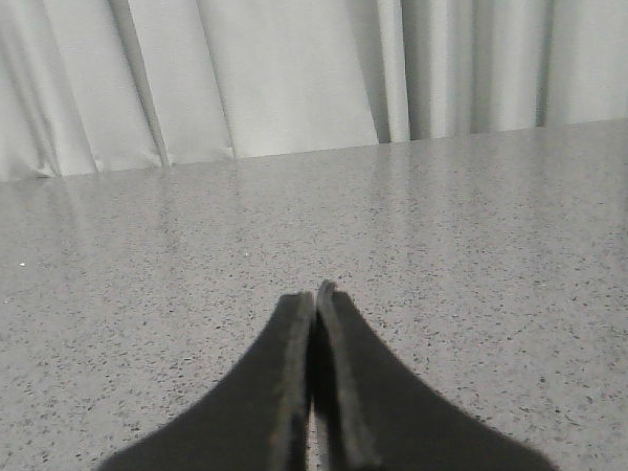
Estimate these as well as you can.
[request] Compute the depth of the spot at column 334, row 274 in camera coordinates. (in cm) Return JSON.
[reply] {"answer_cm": 35}
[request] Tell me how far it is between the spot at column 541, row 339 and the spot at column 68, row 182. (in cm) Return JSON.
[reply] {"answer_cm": 59}
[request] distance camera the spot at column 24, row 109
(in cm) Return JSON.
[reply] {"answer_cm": 64}
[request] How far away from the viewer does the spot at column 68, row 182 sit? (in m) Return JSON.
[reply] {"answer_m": 0.66}
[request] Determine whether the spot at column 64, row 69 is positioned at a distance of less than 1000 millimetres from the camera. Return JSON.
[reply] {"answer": true}
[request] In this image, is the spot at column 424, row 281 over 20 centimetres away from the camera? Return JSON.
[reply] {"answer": true}
